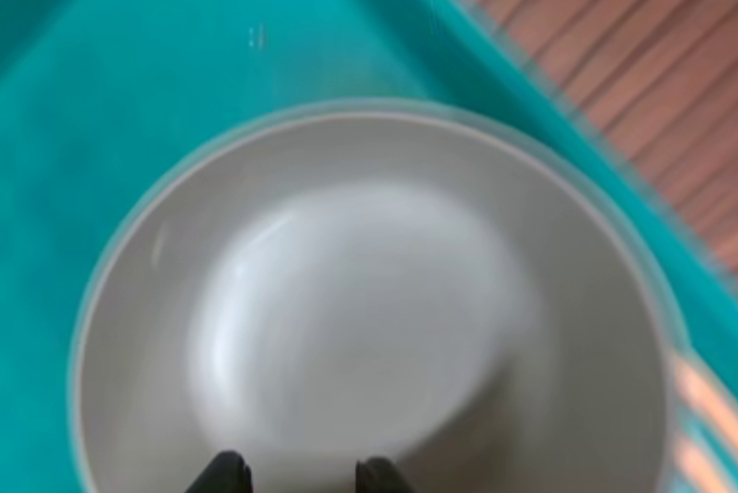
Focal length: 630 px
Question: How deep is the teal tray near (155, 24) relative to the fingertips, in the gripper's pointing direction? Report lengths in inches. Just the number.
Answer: 4.4

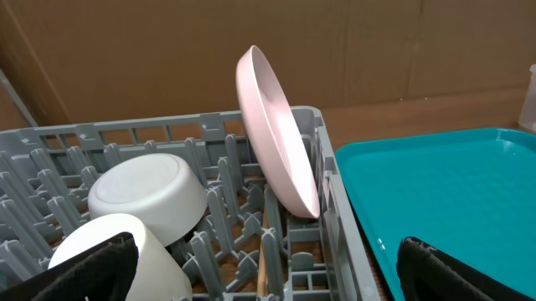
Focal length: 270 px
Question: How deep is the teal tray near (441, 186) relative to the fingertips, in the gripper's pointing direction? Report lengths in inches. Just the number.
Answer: 8.8

